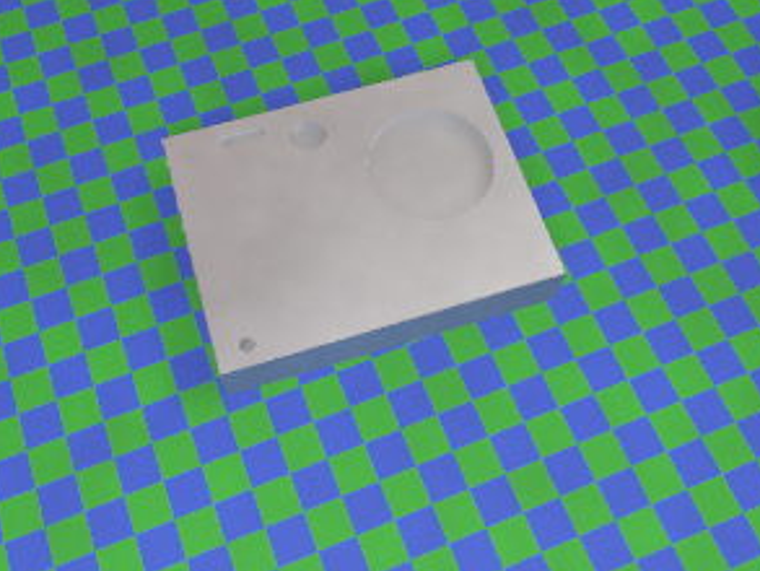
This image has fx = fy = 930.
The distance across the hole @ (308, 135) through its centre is 1.5 cm.
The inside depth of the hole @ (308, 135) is 0.7 cm.
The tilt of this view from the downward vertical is 22 degrees.
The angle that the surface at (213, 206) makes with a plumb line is 90 degrees.
